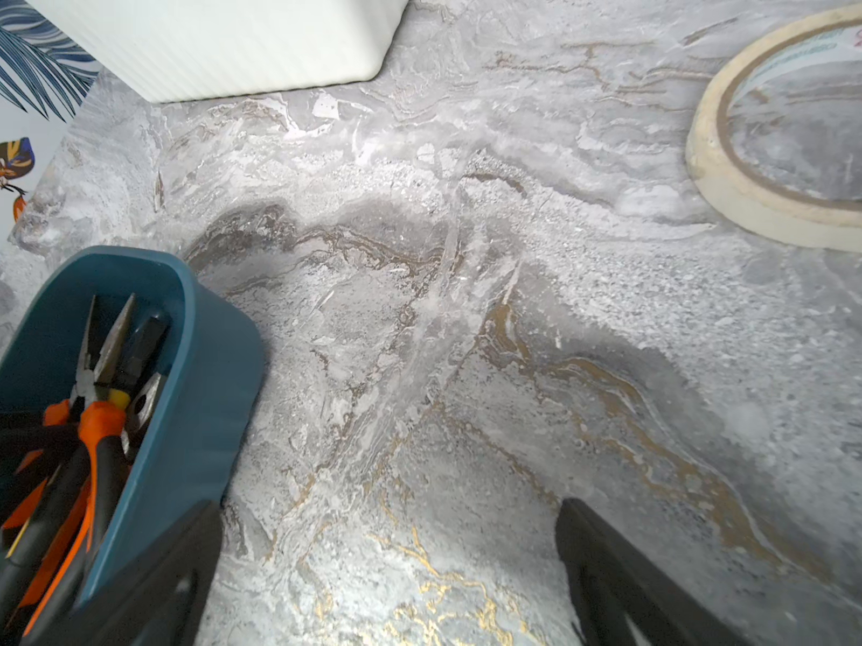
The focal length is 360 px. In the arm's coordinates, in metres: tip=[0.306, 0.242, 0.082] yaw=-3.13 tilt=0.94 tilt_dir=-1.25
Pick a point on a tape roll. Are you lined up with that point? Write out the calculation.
Tape roll: at (794, 218)
Going straight down, the gripper lands at: (458, 510)
Error right in the image ≈ 0.136 m
Error up in the image ≈ 0.094 m
Image right, in the arm's axes = (cos(yaw), sin(yaw)) = (cos(-3.13), sin(-3.13)) = (-1.000, -0.012)
Image up, in the arm's axes = (-sin(yaw), cos(yaw)) = (0.012, -1.000)
Move = error right × image right + error up × image up = 0.136 × (-1.000, -0.012) + 0.094 × (0.012, -1.000) = (-0.135, -0.096) m
New position = tip + move = (0.306, 0.242) + (-0.135, -0.096) = (0.171, 0.146) m
Length of the move = √((-0.135)² + (-0.096)²) = 0.166 m
Lined up (within 0.02 m)? 0.166 ≥ 0.02, so no
